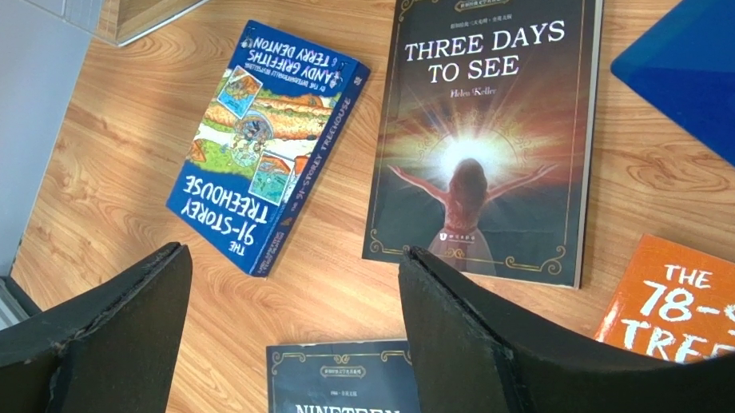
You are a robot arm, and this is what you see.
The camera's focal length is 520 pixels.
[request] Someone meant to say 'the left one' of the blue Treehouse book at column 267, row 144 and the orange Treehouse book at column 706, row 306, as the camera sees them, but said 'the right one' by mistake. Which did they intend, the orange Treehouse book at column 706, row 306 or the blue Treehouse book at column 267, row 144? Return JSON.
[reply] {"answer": "the blue Treehouse book"}
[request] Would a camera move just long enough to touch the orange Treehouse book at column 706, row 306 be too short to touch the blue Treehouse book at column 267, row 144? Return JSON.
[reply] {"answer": "yes"}
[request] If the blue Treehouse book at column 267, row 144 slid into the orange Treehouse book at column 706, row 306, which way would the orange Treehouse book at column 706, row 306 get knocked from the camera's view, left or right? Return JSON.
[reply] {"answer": "right"}
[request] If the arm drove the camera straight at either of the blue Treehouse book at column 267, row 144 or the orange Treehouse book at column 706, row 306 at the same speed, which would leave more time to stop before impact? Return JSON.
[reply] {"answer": "the blue Treehouse book"}
